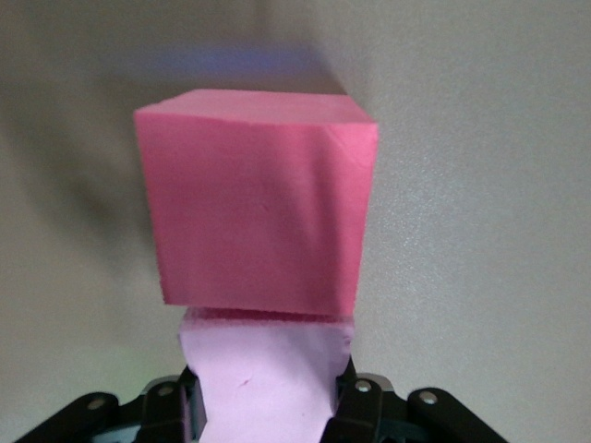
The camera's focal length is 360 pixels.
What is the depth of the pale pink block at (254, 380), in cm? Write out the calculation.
Real span: about 4.8 cm
Edge pixels: (197, 377), (335, 385)
Span in pixels = sqrt((335 - 197)^2 + (385 - 377)^2) = 138 px
Distance from the camera = focal length * real span / span in pixels = 360 * 4.8 / 138 = 12.5 cm
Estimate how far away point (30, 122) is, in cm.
14.7
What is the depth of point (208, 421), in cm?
12.9
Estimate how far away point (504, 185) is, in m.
0.153
